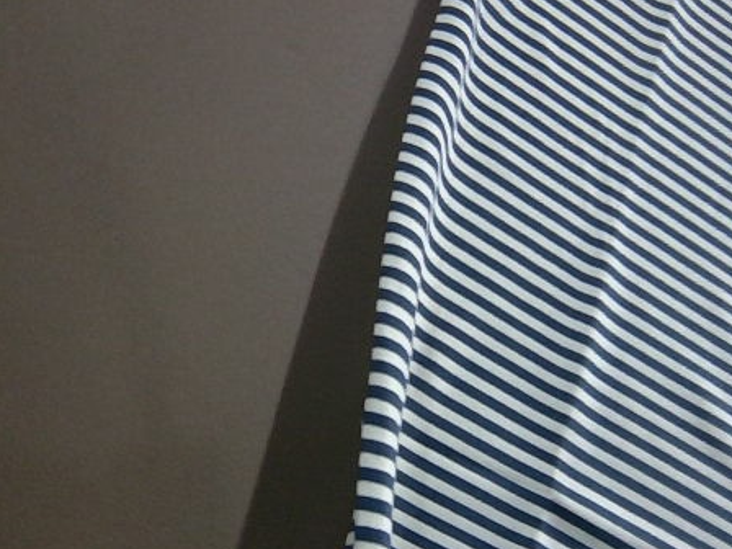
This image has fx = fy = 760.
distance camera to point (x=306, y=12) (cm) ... 23.0
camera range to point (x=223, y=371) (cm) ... 19.3
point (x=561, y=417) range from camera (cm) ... 23.8
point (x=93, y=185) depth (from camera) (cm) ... 19.3
